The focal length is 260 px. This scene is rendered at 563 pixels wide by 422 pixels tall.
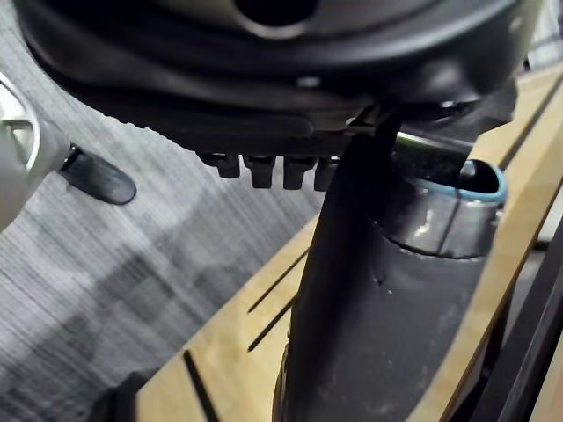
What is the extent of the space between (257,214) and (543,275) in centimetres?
56.6

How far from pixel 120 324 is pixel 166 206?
0.268 m

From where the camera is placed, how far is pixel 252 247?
691mm

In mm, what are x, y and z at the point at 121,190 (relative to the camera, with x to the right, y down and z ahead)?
(-353, -73, 555)

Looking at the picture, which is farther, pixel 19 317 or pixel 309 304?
pixel 19 317

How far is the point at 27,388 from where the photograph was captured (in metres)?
0.501

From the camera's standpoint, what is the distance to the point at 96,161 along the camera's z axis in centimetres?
53.0

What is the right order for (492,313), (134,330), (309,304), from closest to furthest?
(309,304)
(492,313)
(134,330)

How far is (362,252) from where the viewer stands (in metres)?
0.054

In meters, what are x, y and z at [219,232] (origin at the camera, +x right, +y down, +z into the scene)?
(-0.177, 0.018, 0.652)

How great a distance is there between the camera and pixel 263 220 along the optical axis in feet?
2.312

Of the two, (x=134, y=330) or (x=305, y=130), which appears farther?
(x=134, y=330)

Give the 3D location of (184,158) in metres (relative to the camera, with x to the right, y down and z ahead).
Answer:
(-0.246, -0.153, 0.611)

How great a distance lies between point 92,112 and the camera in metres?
0.528

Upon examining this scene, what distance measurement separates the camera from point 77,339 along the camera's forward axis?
0.534 metres

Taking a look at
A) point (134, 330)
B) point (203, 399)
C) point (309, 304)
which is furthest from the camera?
point (134, 330)

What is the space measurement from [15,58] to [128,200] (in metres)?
0.319

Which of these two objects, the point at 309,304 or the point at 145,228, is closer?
the point at 309,304

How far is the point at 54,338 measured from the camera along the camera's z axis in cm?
51.9

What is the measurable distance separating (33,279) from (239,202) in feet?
1.401

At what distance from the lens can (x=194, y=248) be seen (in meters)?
0.626

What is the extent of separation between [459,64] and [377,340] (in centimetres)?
5.1

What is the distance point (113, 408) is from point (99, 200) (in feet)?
1.390
